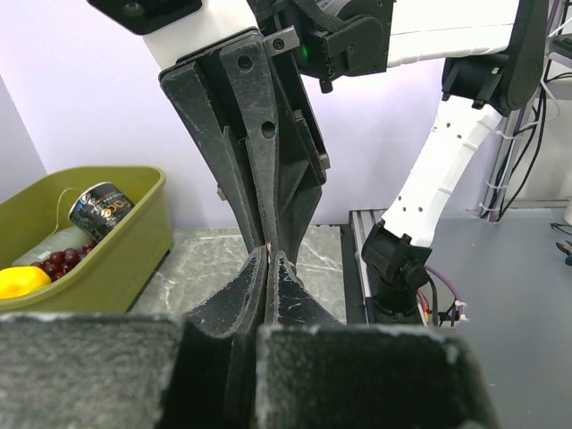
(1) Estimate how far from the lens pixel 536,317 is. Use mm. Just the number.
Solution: 530
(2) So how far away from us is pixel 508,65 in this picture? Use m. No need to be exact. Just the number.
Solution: 0.38
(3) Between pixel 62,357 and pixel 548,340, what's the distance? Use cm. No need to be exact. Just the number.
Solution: 63
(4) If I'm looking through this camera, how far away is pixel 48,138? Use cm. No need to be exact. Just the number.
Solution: 77
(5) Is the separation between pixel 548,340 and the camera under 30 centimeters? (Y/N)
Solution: N
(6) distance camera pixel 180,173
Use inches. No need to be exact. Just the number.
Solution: 31
